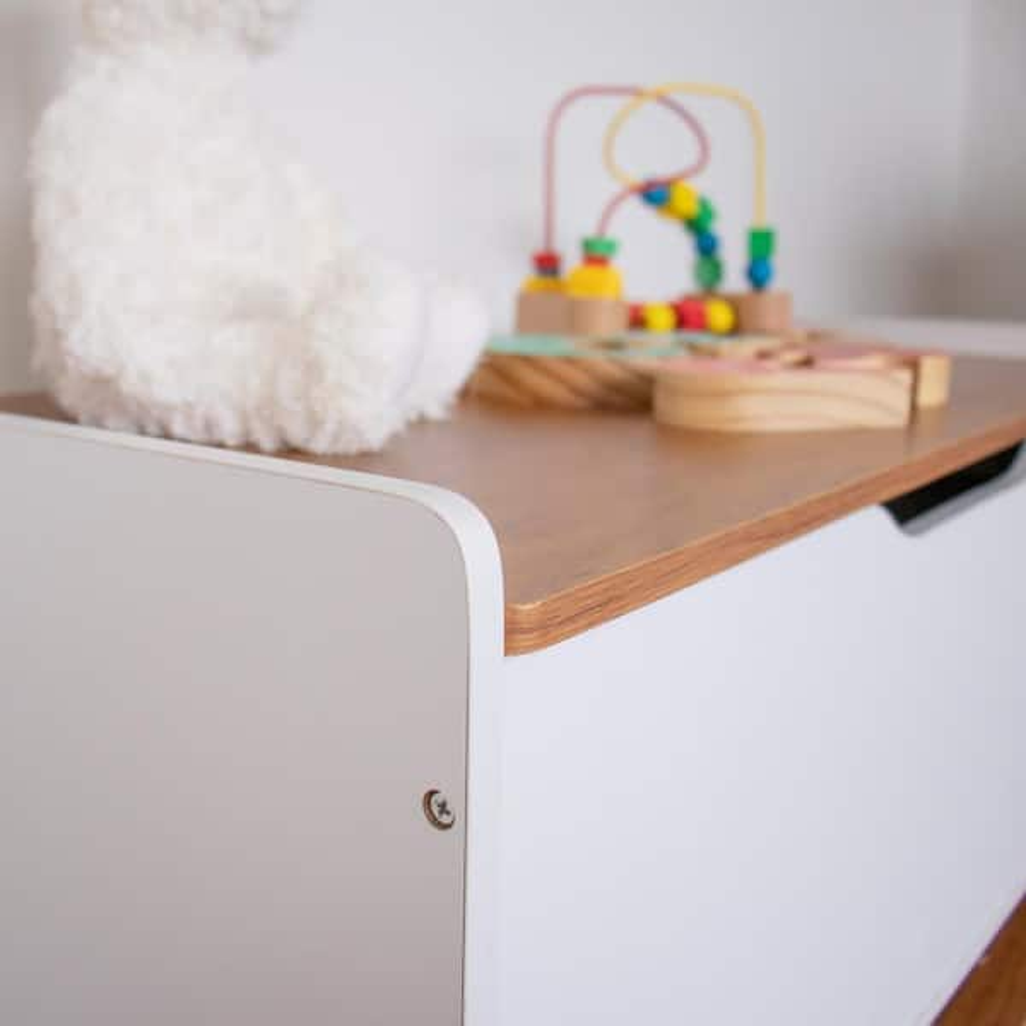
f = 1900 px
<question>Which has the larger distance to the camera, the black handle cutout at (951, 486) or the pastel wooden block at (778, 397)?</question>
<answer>The black handle cutout is further.</answer>
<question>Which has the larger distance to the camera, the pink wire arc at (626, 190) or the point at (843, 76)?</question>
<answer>The point at (843, 76) is further.</answer>
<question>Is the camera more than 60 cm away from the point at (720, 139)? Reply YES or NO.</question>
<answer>YES.</answer>
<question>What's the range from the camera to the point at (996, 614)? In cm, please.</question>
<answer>Looks like 87.4 cm.</answer>
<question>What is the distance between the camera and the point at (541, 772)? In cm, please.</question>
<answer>It's about 60.8 cm away.</answer>
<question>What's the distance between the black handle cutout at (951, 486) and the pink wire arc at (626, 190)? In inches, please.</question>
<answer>I'd say 11.3 in.</answer>
